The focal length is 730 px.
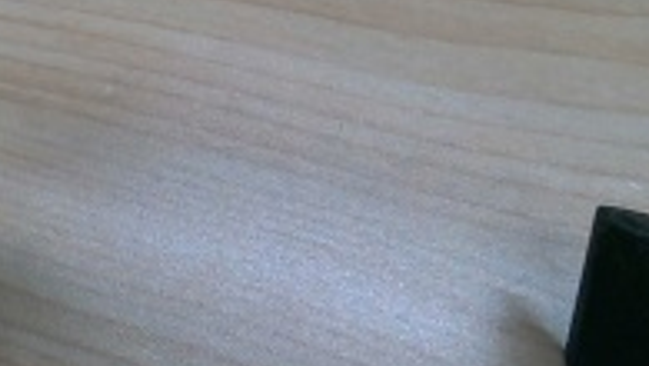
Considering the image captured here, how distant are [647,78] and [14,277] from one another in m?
0.11

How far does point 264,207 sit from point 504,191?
3.8 cm

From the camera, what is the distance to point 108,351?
9.7 centimetres

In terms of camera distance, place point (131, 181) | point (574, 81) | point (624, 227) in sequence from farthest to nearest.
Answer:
1. point (574, 81)
2. point (131, 181)
3. point (624, 227)

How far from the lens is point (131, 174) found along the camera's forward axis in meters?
0.11

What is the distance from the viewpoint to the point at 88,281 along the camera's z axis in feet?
0.33

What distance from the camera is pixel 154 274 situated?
0.337ft

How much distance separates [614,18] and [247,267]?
81mm

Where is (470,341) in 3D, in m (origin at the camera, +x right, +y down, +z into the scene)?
(0.020, 0.022, 0.106)

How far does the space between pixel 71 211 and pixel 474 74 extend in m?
0.07

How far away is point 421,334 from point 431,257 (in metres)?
0.01

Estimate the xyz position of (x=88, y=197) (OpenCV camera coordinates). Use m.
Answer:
(-0.036, 0.002, 0.107)

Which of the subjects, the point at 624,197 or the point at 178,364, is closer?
the point at 178,364

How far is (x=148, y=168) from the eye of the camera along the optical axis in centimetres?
11.1

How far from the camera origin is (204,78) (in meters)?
0.12

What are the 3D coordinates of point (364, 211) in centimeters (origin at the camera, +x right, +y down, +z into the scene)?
(0.6, 0.4, 11.3)

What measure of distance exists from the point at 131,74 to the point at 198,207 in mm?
27

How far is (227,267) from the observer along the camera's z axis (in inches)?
4.14

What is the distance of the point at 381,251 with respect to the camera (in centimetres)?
11.0

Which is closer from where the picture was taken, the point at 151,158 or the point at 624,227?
the point at 624,227

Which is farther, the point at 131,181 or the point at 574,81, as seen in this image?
the point at 574,81

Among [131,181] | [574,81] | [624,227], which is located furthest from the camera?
[574,81]

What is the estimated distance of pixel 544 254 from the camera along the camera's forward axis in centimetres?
11.5
